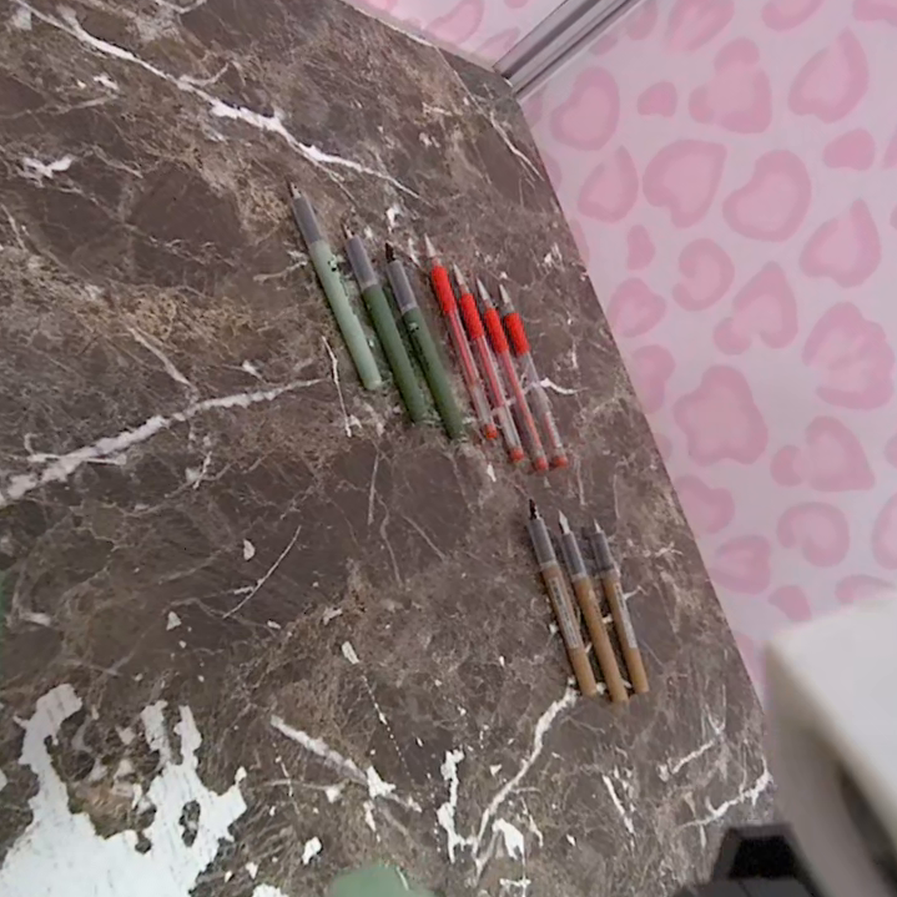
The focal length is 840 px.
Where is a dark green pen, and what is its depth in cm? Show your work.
Location: (359, 263)
Edges: (348, 235), (427, 424)
Apparent size = √((427 − 348)² + (424 − 235)²) = 205 px
True size ≈ 11.7 cm
Depth = focal length × true size ÷ apparent size = 840 × 11.7 ÷ 205 = 47.9 cm
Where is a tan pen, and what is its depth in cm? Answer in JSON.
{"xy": [543, 538], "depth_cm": 54.6}
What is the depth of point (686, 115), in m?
0.769
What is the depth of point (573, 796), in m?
0.489
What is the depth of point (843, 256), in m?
0.714
